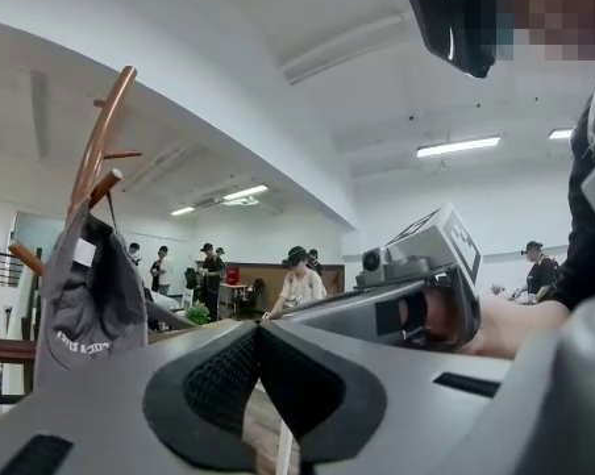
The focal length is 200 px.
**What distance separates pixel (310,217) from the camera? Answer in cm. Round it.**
442 centimeters

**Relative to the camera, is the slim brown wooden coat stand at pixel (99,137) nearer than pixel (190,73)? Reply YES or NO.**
YES

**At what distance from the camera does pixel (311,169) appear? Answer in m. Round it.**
2.14 meters

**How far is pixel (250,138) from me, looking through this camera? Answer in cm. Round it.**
125 centimeters

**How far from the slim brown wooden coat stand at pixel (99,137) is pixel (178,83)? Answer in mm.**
908 millimeters

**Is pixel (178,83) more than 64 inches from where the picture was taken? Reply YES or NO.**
NO

